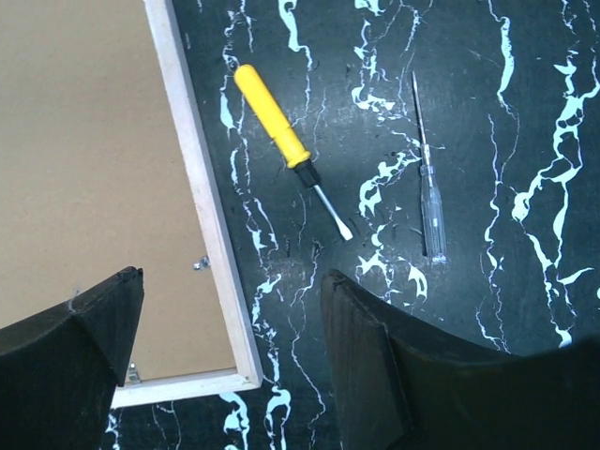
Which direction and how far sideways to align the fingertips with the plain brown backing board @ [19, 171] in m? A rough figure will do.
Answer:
0.18m to the left
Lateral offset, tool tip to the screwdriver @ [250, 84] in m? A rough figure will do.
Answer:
0.01m to the right
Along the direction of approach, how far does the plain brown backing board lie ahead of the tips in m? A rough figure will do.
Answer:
roughly 0.17m
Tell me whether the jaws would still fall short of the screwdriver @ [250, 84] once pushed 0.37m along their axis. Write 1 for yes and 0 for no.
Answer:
0
